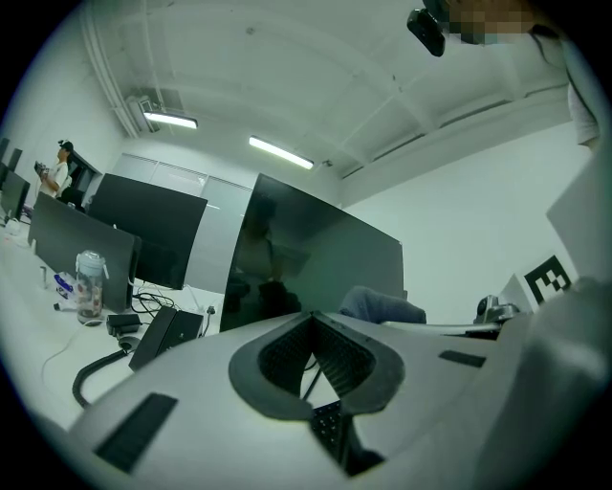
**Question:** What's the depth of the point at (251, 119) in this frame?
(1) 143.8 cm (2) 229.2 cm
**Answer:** 2

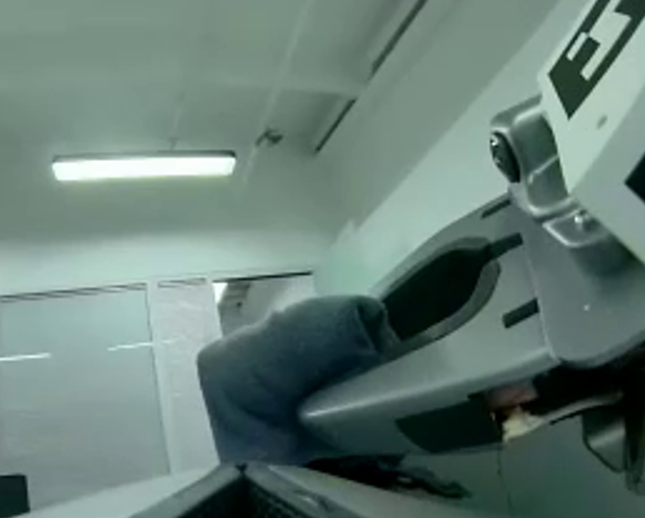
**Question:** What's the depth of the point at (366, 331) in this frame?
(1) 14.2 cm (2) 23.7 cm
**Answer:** 1

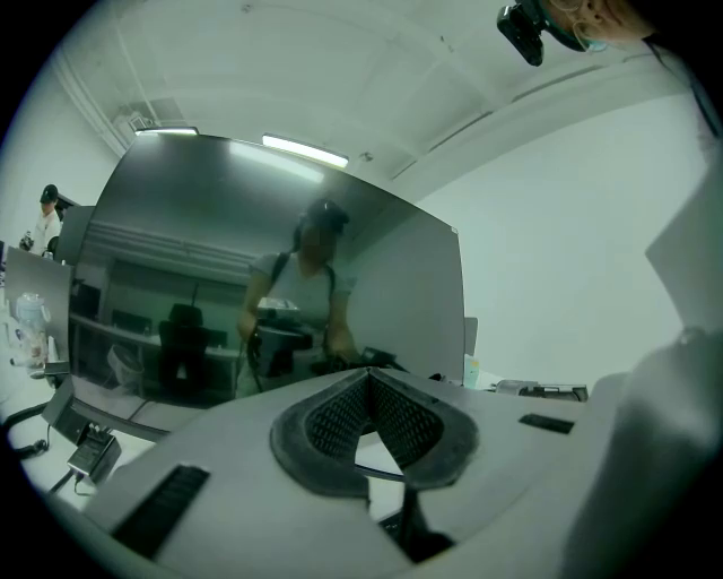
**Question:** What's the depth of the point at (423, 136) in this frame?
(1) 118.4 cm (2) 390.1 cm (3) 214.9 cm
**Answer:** 3

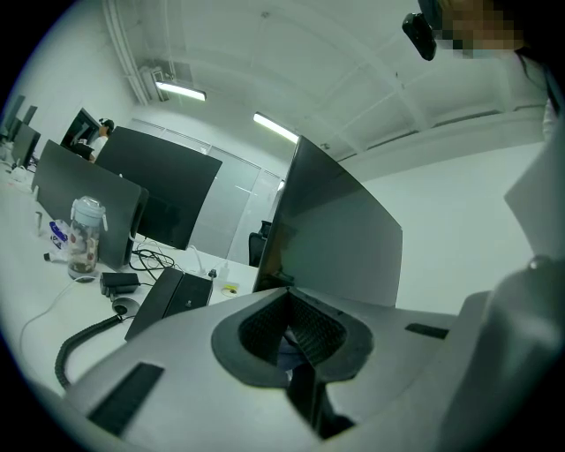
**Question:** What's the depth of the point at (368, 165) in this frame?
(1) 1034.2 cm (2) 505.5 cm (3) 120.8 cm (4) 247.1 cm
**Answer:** 4

